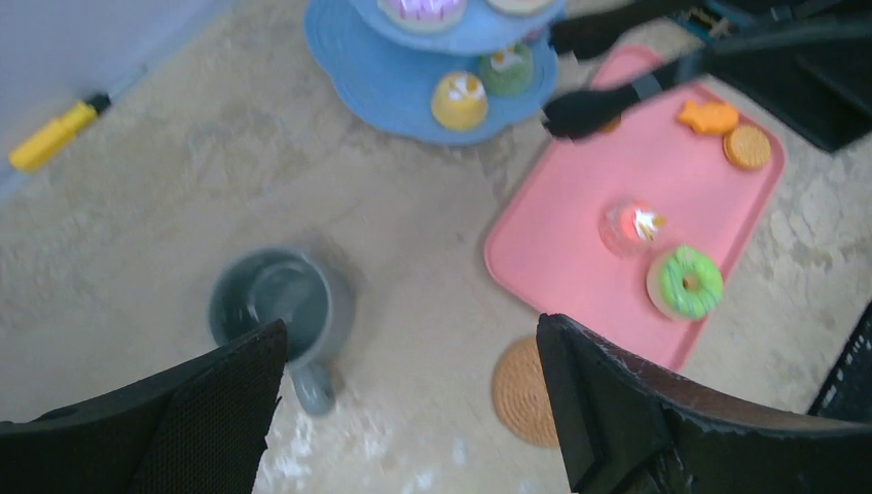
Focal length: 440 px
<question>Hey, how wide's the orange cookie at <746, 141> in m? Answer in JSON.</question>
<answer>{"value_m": 0.049}</answer>
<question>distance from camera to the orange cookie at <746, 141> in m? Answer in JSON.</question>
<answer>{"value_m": 0.460}</answer>
